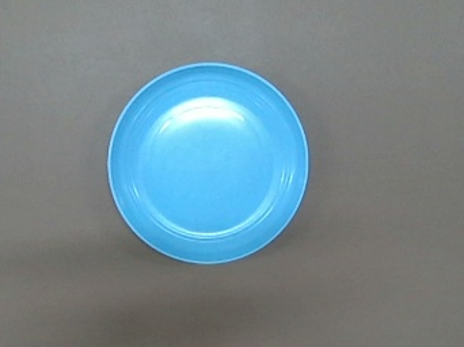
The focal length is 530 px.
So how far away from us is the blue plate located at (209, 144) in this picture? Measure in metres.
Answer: I'd estimate 0.529 m.
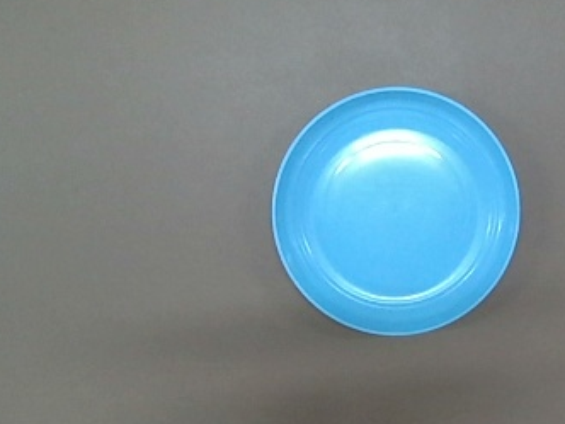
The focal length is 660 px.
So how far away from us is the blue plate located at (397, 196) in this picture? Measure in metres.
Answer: I'd estimate 0.539 m.
